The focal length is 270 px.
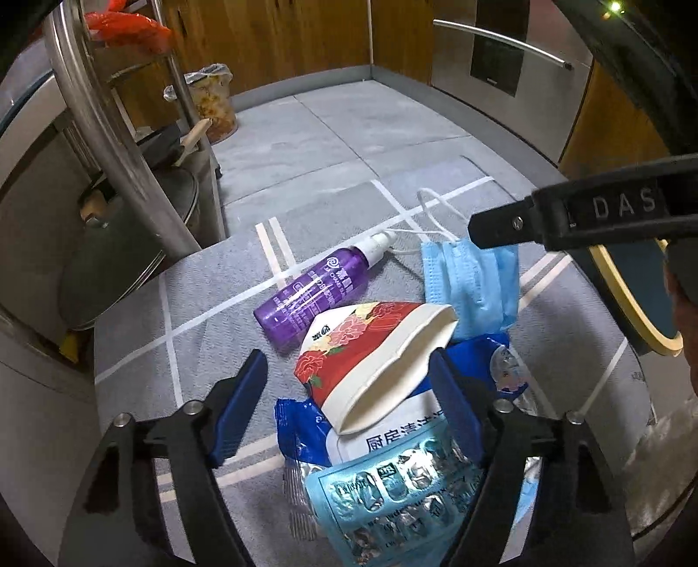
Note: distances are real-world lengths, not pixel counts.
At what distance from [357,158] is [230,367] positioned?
67.1 centimetres

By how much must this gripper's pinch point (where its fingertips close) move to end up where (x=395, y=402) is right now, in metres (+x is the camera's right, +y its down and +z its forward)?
(0.028, 0.030, 0.008)

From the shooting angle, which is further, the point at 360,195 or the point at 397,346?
the point at 360,195

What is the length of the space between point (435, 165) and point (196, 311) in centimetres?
30.0

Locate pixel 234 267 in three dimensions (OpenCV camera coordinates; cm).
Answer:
(-10.2, -1.7, 23.1)

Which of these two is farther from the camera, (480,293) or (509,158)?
(509,158)

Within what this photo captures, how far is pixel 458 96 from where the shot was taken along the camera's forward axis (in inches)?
27.95

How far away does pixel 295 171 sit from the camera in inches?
26.94

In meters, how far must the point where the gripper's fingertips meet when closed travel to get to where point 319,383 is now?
0.02

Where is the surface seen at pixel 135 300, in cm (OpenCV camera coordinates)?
(-22.1, 1.5, 21.9)

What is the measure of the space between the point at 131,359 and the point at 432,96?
1.18 metres

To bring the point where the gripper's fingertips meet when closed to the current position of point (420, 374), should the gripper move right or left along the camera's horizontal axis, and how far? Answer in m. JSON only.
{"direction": "right", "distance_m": 0.043}

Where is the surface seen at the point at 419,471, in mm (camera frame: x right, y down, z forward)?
(37, 93, 108)

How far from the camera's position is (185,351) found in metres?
0.19

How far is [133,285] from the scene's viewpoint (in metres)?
0.23

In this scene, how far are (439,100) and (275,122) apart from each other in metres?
0.65

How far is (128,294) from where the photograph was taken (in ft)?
0.75

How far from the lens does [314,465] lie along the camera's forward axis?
5.26 inches

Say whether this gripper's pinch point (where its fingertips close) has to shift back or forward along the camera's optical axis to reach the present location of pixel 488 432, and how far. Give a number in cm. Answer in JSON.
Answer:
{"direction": "back", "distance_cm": 7.1}

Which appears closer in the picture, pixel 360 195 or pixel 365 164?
pixel 360 195

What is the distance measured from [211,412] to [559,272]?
0.29m

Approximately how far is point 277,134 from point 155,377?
2.964 feet

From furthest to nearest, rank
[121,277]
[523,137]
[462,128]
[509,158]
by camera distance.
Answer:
1. [462,128]
2. [509,158]
3. [523,137]
4. [121,277]

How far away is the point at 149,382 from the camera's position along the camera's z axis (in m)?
0.18

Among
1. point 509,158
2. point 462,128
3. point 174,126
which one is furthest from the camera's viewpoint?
point 462,128

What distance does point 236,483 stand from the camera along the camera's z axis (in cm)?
13.8

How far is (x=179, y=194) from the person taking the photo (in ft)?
1.05
